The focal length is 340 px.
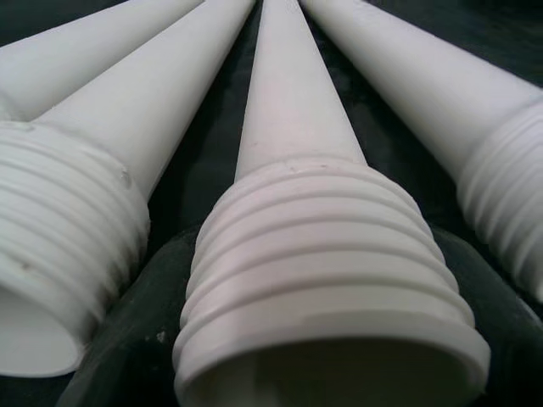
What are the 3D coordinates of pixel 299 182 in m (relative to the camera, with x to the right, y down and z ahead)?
(0.005, -0.003, 0.064)

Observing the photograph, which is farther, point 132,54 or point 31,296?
point 132,54

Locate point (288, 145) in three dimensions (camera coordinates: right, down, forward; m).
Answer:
(0.004, -0.013, 0.079)

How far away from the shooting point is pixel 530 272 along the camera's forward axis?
6.7cm

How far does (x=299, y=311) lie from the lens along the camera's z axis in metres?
0.05

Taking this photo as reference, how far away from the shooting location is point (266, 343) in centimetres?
5.0

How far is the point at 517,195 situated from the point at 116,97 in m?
0.10

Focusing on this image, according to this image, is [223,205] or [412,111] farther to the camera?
[412,111]

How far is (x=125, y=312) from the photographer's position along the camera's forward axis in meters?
0.06

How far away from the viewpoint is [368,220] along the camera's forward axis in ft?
0.20

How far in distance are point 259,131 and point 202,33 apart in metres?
0.09

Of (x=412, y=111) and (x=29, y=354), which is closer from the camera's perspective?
(x=29, y=354)

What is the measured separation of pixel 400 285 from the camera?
0.06 m

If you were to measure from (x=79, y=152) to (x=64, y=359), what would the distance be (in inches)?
1.65

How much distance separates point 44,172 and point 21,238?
0.01m

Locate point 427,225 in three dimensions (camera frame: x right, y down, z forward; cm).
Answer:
(3.1, 0.5, 6.9)

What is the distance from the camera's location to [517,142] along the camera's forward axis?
0.07m

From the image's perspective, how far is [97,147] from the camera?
74 mm

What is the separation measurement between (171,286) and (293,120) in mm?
50

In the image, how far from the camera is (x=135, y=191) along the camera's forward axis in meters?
0.08
